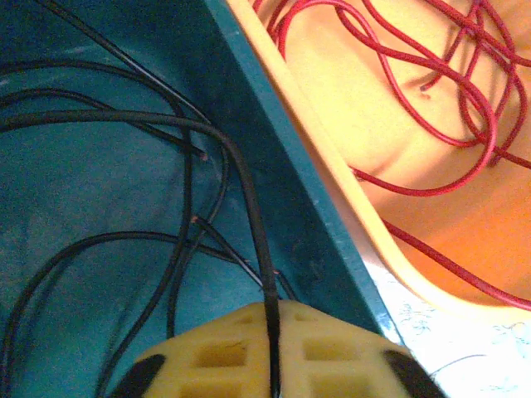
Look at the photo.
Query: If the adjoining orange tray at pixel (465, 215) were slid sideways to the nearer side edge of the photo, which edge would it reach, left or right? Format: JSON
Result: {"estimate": "right"}
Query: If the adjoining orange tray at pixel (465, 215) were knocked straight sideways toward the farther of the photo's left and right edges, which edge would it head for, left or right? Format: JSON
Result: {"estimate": "left"}
